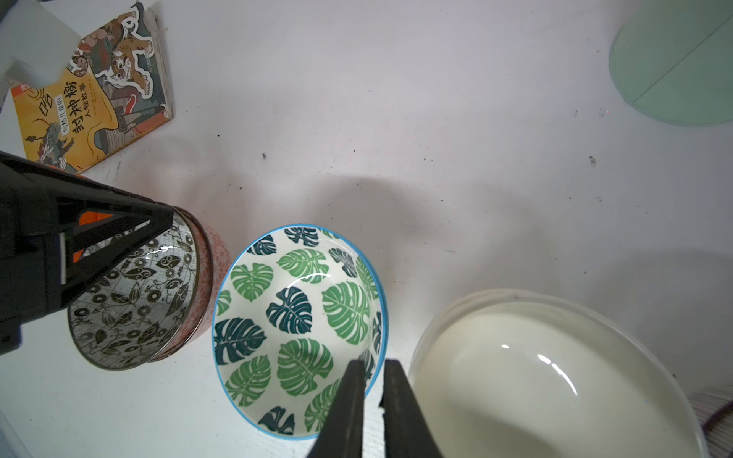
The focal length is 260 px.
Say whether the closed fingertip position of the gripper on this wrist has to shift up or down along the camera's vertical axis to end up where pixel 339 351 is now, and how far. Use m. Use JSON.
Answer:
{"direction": "down", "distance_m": 0.038}

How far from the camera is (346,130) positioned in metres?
0.255

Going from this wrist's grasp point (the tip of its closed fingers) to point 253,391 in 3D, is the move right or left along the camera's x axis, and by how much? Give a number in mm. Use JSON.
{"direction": "left", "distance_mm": 79}

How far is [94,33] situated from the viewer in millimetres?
352

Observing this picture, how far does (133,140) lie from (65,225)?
25.9 cm

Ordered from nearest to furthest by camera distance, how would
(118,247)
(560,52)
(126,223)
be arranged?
(118,247)
(126,223)
(560,52)

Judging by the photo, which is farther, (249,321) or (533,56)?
(533,56)

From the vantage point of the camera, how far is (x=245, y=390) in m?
0.172

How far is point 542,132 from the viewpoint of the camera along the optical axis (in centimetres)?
21.2

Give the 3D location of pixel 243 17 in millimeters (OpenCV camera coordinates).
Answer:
(-155, -241, 316)

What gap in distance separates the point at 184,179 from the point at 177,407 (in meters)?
0.221

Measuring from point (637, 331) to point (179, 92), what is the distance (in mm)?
499

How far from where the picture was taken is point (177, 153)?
30.5cm

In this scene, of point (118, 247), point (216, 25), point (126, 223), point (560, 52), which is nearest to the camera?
point (118, 247)

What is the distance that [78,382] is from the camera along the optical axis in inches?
11.19

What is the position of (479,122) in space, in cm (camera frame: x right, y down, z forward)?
(9.7, -8.5, 22.5)

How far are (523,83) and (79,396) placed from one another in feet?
1.768

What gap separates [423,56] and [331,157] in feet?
0.417

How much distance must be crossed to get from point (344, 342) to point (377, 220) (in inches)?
3.88

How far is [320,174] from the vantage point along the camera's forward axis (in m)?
0.254

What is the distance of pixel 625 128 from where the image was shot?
0.649ft

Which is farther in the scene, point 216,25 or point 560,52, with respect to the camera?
point 216,25

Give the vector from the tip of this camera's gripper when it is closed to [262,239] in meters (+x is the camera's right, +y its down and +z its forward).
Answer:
(-0.074, -0.042, 0.084)

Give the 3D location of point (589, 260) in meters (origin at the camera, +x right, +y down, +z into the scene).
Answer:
(0.162, 0.023, 0.189)

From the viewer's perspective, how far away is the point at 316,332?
20.5 centimetres

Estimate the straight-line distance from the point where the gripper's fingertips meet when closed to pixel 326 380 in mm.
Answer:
109
